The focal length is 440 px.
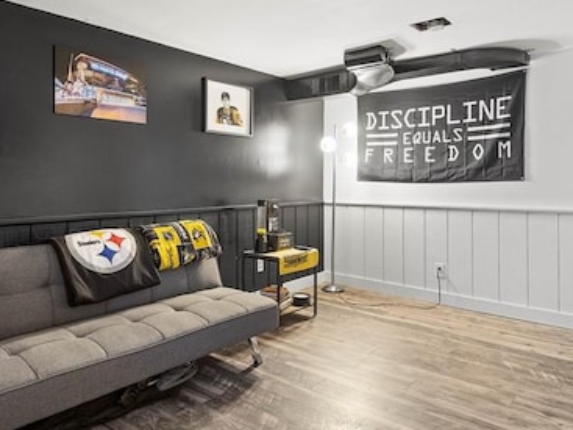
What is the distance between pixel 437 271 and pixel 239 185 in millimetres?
2098

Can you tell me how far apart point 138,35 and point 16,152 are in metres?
1.24

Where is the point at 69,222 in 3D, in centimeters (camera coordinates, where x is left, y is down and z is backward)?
(145, 4, -287)

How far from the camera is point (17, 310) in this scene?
233cm

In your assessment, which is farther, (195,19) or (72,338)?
(195,19)

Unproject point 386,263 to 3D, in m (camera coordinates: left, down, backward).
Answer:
(-1.04, 0.49, -4.71)

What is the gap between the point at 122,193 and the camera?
318cm

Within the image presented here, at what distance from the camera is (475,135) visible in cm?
407

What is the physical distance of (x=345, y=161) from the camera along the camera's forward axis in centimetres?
499

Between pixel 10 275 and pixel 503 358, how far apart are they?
3.10 meters

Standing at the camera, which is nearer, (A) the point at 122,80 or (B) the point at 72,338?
(B) the point at 72,338

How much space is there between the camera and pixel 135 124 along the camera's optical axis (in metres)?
3.21

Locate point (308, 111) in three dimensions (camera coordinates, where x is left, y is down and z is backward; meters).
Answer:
(-0.24, -1.19, -4.91)

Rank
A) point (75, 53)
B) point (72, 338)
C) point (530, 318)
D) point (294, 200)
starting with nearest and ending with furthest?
point (72, 338), point (75, 53), point (530, 318), point (294, 200)

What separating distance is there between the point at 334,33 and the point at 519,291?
2717 millimetres

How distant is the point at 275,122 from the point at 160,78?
1447 millimetres

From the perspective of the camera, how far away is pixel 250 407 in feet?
7.92

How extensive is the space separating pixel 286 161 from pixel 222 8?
2.15 m

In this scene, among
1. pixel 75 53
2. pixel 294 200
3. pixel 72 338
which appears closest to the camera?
pixel 72 338

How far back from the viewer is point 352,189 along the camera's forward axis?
4.98 m

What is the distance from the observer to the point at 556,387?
269 cm

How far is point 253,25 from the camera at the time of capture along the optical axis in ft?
9.83

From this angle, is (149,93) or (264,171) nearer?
(149,93)
